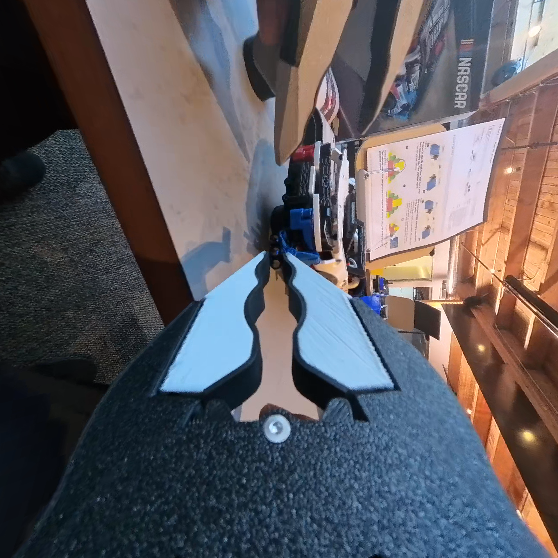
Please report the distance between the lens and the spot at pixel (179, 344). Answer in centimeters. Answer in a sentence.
From where the picture was taken, the spot at pixel (179, 344) is about 7.6 centimeters away.

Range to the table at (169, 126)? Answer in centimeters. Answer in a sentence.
The table at (169, 126) appears at a camera distance of 11.7 centimeters.

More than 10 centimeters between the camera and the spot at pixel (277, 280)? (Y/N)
Y

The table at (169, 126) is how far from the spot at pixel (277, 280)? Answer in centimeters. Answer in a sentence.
The actual distance between the spot at pixel (277, 280) and the table at (169, 126) is close to 15.6 centimeters.

